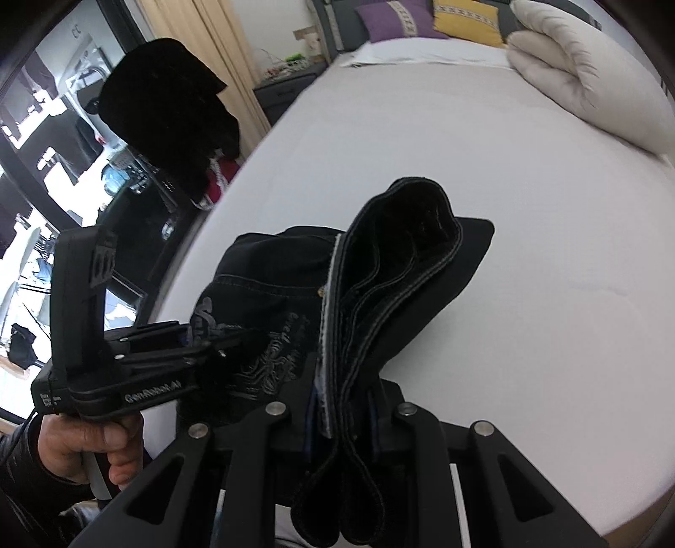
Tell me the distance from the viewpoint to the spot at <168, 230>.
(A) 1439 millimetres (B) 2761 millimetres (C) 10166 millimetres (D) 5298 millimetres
A
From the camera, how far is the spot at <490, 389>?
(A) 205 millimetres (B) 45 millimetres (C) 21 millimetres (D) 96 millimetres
A
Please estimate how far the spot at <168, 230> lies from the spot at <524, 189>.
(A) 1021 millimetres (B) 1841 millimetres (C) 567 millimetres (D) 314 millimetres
B
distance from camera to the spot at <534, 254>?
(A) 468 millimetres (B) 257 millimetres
B
